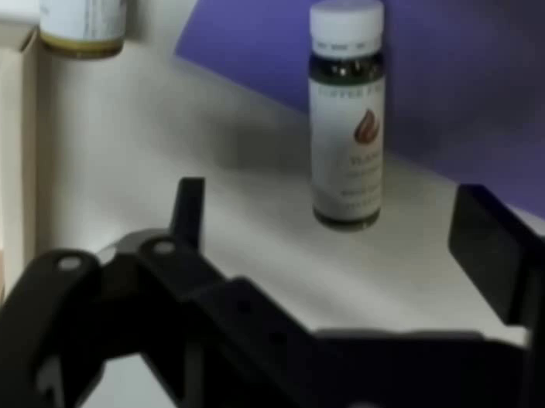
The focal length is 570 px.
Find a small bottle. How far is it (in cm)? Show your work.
Location: (346, 150)
Opposite edges: (309, 109), (385, 109)
Span in the image = 385 - 309 = 76 px
Real span ≈ 2.5 cm
Distance from the camera = focal length * real span / span in the image = 570 * 2.5 / 76 = 18.8 cm
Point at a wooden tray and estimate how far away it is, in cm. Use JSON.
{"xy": [18, 157], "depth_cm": 17.7}
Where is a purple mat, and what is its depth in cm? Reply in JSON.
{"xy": [465, 41], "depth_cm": 19.4}
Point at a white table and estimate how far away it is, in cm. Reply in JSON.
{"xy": [163, 103], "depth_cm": 19.5}
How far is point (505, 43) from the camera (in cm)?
19.6
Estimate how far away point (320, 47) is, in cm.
18.2
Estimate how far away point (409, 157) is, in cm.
21.5
